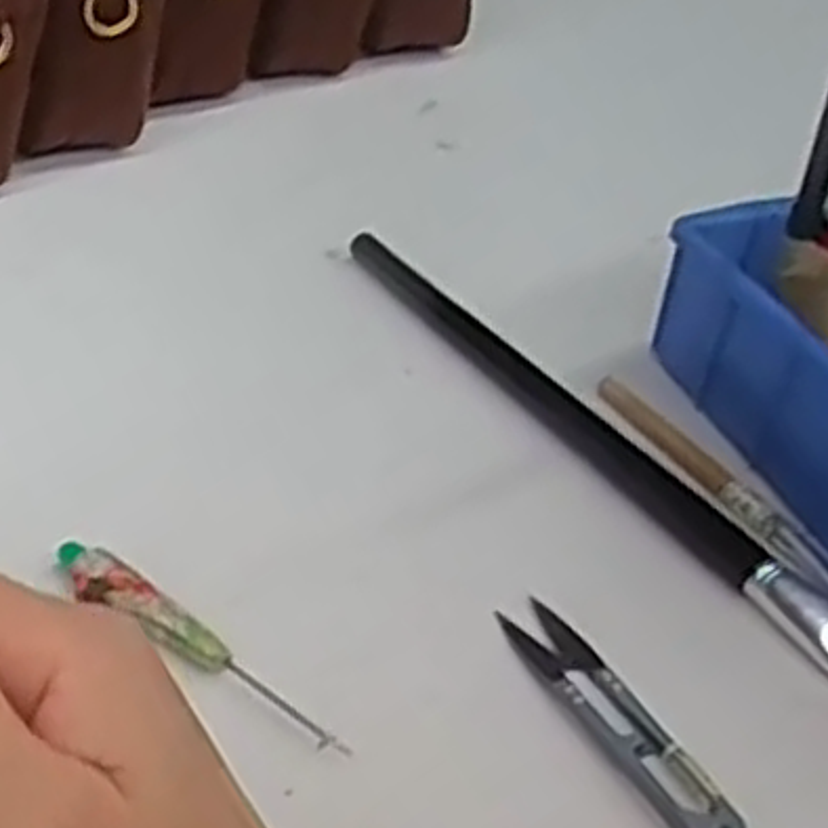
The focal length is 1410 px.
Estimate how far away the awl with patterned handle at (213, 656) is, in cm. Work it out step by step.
Edge pixels: (55, 568), (352, 751)
Real size ≈ 10.8 cm
Size in pixels = √((352 - 55)² + (751 - 568)²) = 349 px
Distance = focal length · real size / size in pixels = 1410 · 10.8 / 349 = 43.6 cm
